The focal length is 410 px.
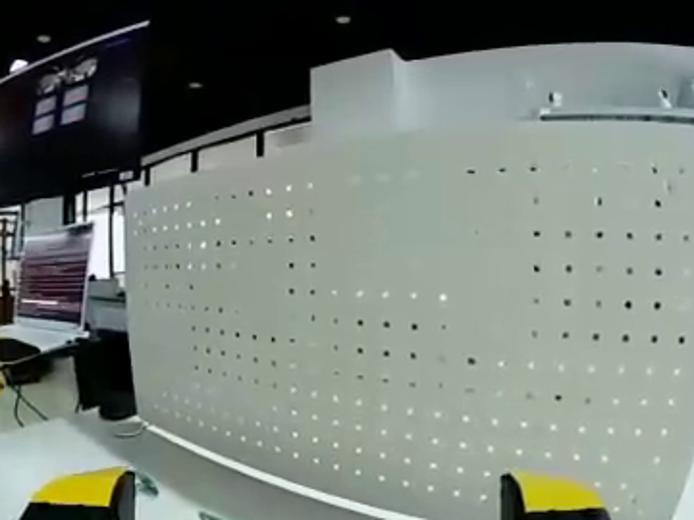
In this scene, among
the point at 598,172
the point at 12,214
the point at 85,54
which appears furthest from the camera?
the point at 12,214

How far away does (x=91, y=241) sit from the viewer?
0.74m

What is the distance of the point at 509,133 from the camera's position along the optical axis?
30.2 centimetres

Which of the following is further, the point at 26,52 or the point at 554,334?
the point at 26,52

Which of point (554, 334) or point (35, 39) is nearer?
point (554, 334)

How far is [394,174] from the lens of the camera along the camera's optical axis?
35.1 cm

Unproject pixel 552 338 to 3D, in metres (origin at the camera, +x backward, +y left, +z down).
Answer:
(-0.290, -0.163, 0.059)

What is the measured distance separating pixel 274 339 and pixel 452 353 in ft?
0.61

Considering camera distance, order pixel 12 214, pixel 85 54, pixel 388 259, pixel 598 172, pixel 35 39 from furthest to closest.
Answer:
pixel 12 214 → pixel 35 39 → pixel 85 54 → pixel 388 259 → pixel 598 172

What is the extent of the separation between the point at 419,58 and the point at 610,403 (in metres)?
3.09

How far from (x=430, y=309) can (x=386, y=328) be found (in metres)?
0.04

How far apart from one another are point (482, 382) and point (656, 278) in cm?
16.9

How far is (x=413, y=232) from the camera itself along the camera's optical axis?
13.54 inches

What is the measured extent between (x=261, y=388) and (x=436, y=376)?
7.88 inches

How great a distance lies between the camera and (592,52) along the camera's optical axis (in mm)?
2197

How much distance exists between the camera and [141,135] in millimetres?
673

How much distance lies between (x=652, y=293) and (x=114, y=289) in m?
3.58

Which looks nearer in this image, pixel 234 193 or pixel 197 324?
pixel 234 193

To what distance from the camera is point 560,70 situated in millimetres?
2329

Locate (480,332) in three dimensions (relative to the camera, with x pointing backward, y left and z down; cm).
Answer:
(-31.8, -11.0, 5.7)

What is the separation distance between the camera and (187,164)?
14.826 ft

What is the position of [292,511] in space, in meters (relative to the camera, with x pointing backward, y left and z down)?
(-0.366, 0.053, 0.263)

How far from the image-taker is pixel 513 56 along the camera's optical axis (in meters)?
2.49
